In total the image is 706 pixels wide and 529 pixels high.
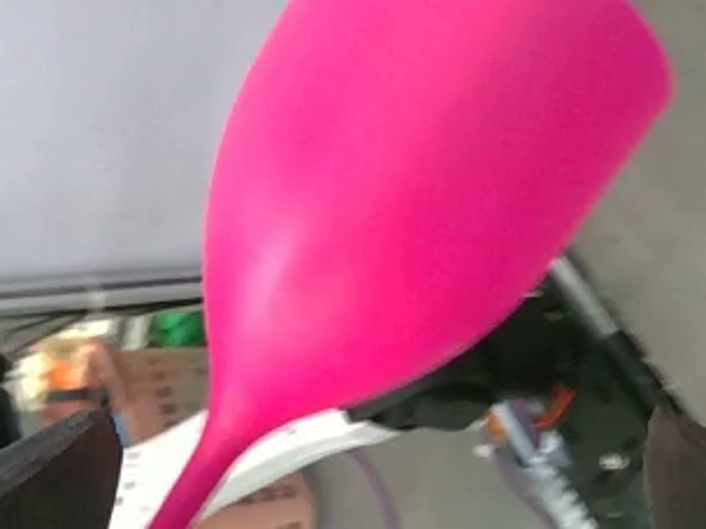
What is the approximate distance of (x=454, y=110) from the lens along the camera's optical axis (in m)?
0.16

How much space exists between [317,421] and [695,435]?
38.9 cm

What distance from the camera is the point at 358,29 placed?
16.9 centimetres

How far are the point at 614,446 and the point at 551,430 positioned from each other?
0.190ft

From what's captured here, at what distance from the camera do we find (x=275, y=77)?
18.1 cm

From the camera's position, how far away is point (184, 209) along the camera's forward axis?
32.40 inches

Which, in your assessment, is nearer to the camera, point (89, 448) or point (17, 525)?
point (17, 525)

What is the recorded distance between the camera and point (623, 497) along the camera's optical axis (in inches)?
20.71

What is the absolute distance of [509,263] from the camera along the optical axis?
176 millimetres

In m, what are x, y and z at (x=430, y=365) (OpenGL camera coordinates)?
(0.016, -0.021, -0.187)

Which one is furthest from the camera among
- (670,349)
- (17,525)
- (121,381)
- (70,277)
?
(121,381)

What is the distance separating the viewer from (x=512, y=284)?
7.15 inches

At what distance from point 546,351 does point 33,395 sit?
1.952ft

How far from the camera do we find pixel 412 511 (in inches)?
29.42

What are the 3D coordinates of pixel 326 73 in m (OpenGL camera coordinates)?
(-0.005, 0.035, -0.171)

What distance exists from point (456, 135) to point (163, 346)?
82.9 cm

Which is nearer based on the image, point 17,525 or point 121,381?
point 17,525

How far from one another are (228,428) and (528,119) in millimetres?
87

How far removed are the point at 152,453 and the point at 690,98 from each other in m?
0.36

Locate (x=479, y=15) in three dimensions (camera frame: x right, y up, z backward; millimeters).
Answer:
(22, 44, -163)

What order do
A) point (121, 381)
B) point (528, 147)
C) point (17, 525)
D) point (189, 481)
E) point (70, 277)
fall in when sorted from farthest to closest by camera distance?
1. point (121, 381)
2. point (70, 277)
3. point (189, 481)
4. point (528, 147)
5. point (17, 525)

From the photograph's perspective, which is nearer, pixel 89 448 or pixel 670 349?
pixel 89 448

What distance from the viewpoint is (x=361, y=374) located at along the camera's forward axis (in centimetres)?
18.1
